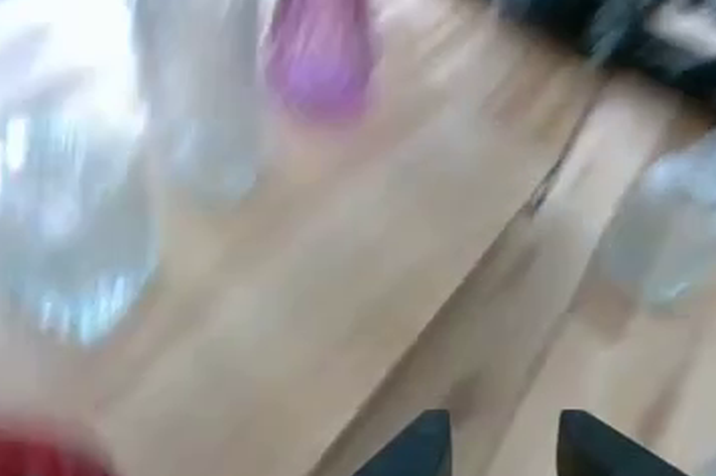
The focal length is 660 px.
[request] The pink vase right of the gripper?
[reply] No.
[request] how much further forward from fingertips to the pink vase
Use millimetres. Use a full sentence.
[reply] Along the gripper's pointing direction, the pink vase lies ahead of the fingertips by 323 mm.
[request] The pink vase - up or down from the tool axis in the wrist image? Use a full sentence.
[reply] In the camera picture, the jaws need to travel toward the pink vase by going up.
